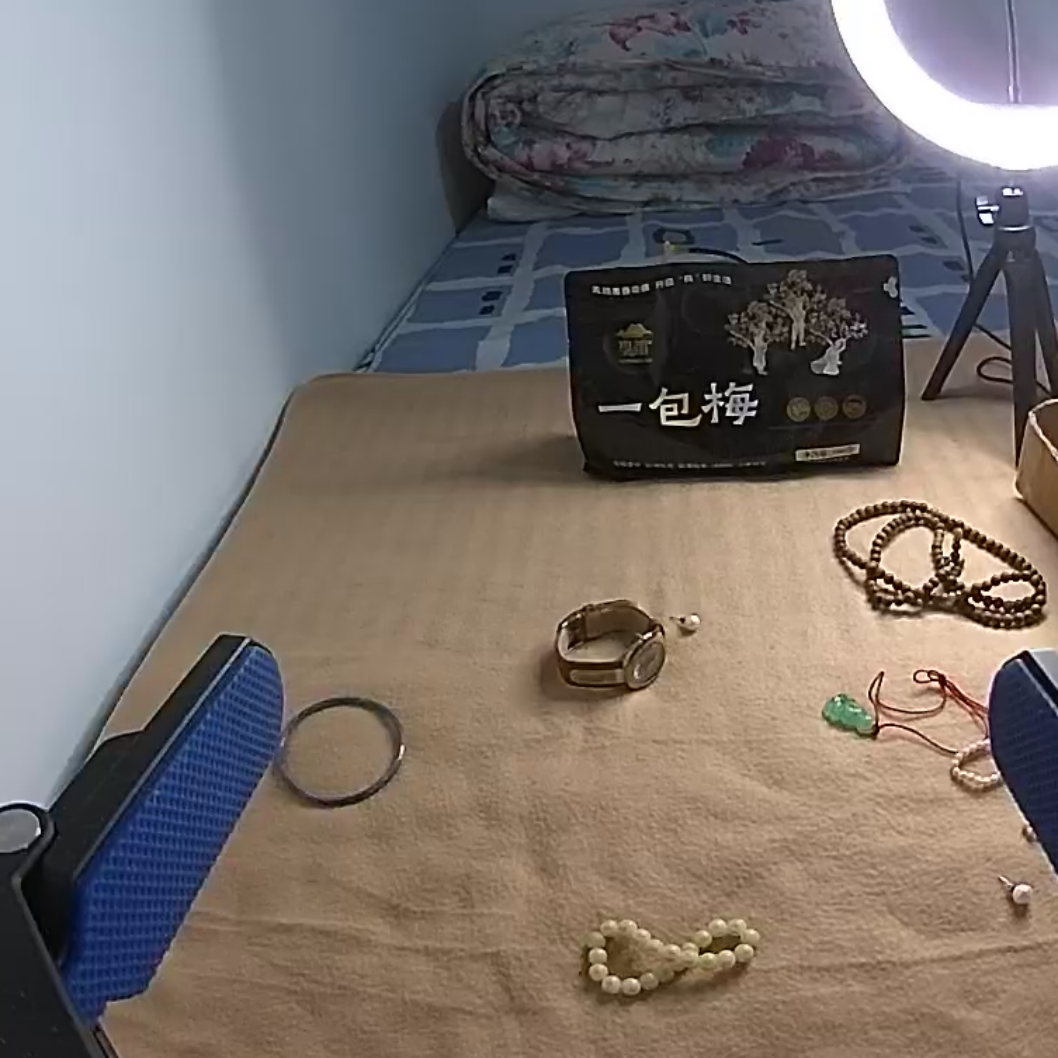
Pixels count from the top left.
3D dist the black snack bag at [697, 364] to the tan blanket at [370, 1037]	468 millimetres.
the black snack bag physical width	149 millimetres.
the black snack bag estimated length	236 millimetres.
closer to viewer the black snack bag vs the wristwatch	The wristwatch.
